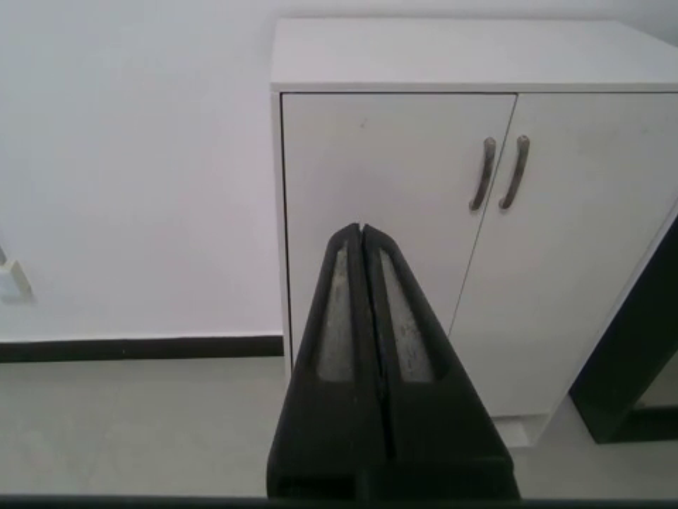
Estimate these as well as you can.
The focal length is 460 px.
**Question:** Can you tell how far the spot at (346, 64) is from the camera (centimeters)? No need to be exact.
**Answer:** Approx. 50cm.

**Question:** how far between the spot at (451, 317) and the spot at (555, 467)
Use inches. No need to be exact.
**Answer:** Approx. 22in.

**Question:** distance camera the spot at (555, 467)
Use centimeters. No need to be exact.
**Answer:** Approx. 101cm.

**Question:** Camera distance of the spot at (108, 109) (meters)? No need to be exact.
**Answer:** Approx. 0.74m.

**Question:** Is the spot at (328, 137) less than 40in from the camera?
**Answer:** Yes.

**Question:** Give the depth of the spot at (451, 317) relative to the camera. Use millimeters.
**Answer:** Approx. 713mm.

